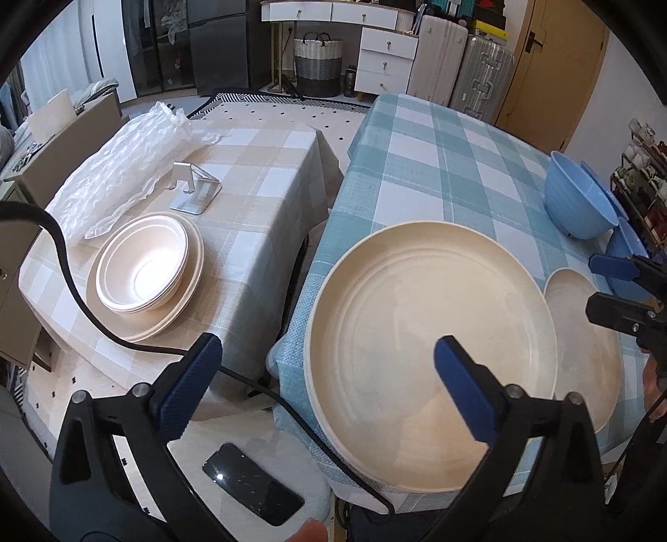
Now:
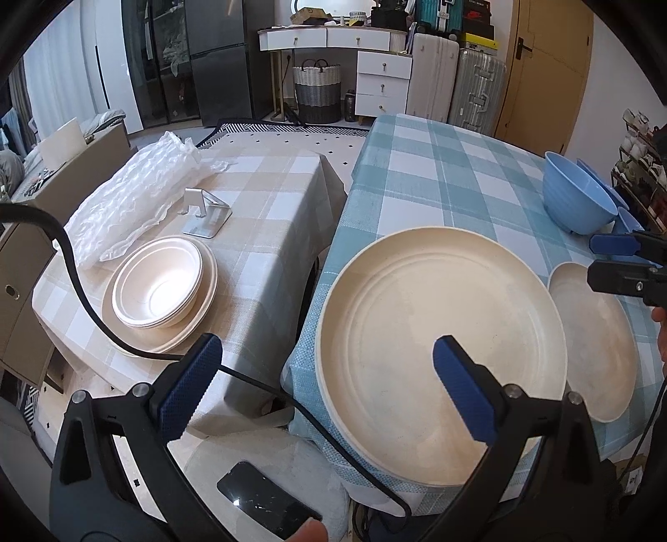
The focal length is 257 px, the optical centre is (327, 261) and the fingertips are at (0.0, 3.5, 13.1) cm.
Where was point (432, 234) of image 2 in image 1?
[434, 229]
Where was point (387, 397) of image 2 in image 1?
[377, 399]
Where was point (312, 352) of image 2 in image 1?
[301, 347]
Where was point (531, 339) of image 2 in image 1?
[525, 343]
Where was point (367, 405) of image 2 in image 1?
[355, 407]
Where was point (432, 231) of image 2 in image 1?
[433, 226]
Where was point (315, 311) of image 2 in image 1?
[307, 304]
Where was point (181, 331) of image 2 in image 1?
[167, 315]
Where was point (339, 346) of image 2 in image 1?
[330, 342]
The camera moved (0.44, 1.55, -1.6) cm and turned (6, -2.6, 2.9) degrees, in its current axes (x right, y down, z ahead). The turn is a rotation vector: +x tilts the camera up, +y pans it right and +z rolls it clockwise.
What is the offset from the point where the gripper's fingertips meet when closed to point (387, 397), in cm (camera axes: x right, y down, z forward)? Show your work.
Match in image 1: (377, 399)
Lens distortion: large, but it has little effect on this depth
With the camera's turn undone = (377, 399) rotated by (-6, 2.6, -2.9) degrees = (401, 434)
Parallax in y = 434 − 397 = 37 px
Pixels from centre = 434 − 261 = 173 px
Depth = (focal length × move down − pixels from centre × move ahead) ÷ parallax = (257 × 1.55 − 173 × (-1.6)) ÷ 37 = (398.35 − (-276.8)) ÷ 37 = 675.15 ÷ 37 = 18.2 cm
Right of the camera ≈ 4.9 cm
Down from the camera ≈ 11.0 cm
Offset = (right, down, depth) − fingertips = (4.9, 11.0, 18.2) − (0.0, 3.5, 13.1) = (4.9, 7.5, 5.1) cm
Between the fingers? no
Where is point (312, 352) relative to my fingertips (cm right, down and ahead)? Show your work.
Match in image 1: (301, 347)
Lens distortion: small
With the camera's turn undone = (301, 347) rotated by (-6, 2.6, -2.9) degrees = (317, 379)
Parallax in y = 379 − 352 = 27 px
Pixels from centre = 379 − 261 = 118 px
Depth = (focal length × move down − pixels from centre × move ahead) ÷ parallax = (257 × 1.55 − 118 × (-1.6)) ÷ 27 = (398.35 − (-188.8)) ÷ 27 = 587.15 ÷ 27 = 21.7 cm
Right of the camera ≈ -1.3 cm
Down from the camera ≈ 8.0 cm
Offset = (right, down, depth) − fingertips = (-1.3, 8.0, 21.7) − (0.0, 3.5, 13.1) = (-1.3, 4.5, 8.6) cm
Between the fingers? no
